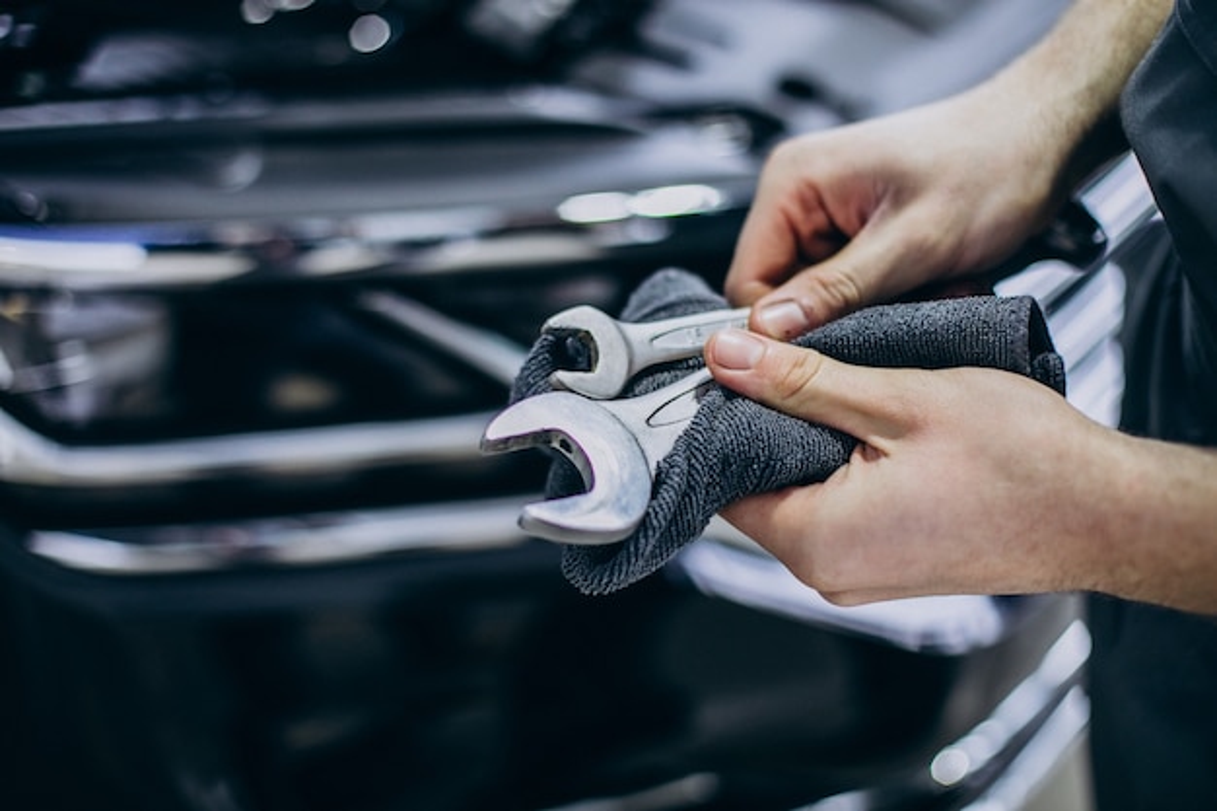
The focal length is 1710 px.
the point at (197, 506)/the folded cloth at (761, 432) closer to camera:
The folded cloth at (761, 432).
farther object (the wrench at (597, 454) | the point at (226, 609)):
The point at (226, 609).
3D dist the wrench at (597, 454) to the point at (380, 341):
24.8 cm.
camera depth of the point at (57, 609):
93.8 cm.
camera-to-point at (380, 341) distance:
94.4 cm.
